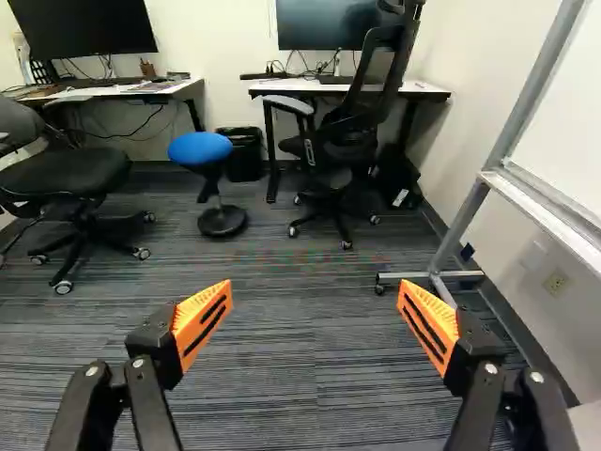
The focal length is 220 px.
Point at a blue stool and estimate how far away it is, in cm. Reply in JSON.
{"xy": [221, 218], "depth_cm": 146.6}
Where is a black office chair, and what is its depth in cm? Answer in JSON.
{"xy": [339, 154], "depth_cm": 110.2}
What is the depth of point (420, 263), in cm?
131.9
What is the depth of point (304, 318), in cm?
104.3
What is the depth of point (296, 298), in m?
1.12
